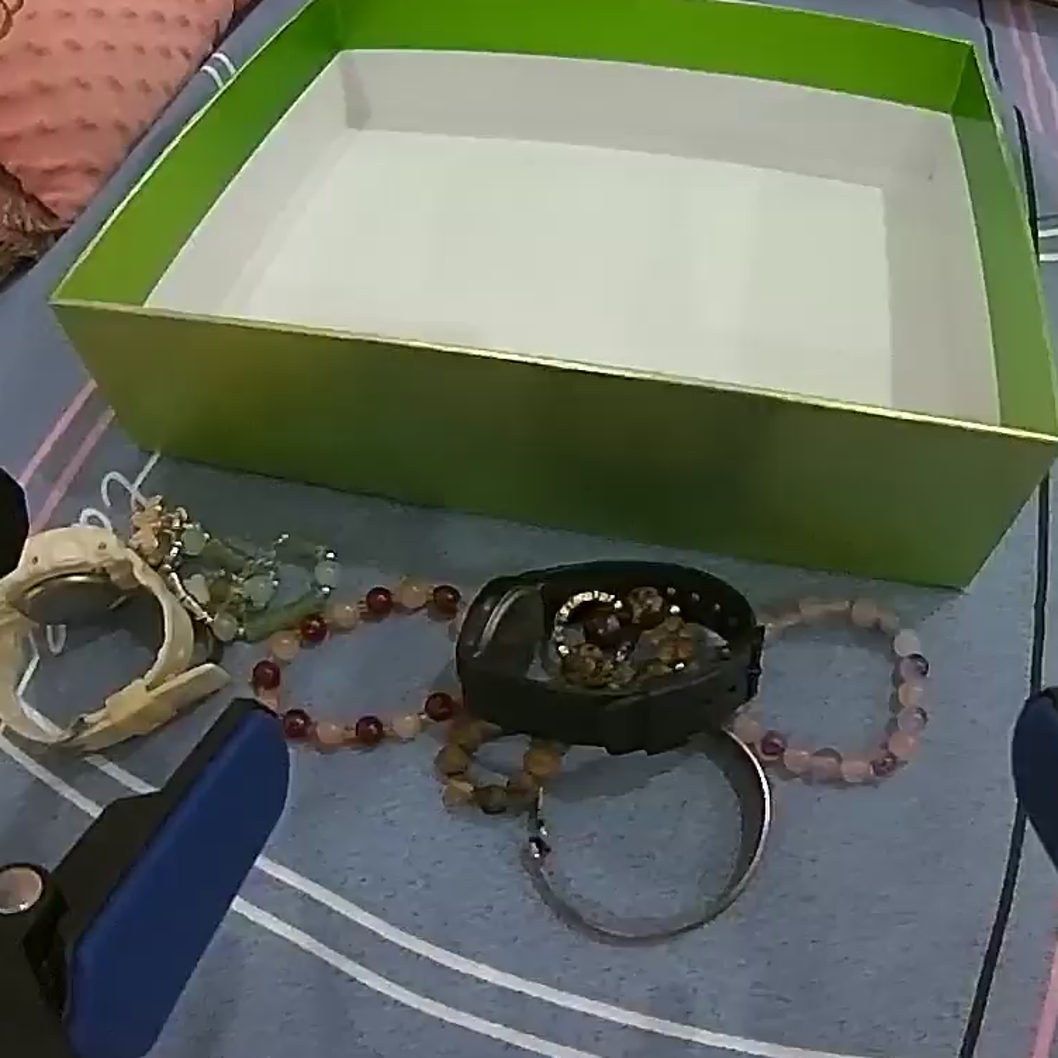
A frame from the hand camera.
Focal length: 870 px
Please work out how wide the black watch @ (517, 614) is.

Roughly 71 millimetres.

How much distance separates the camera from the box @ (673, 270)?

Its depth is about 319 millimetres.

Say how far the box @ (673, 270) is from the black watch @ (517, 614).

Roughly 159 millimetres in a straight line.

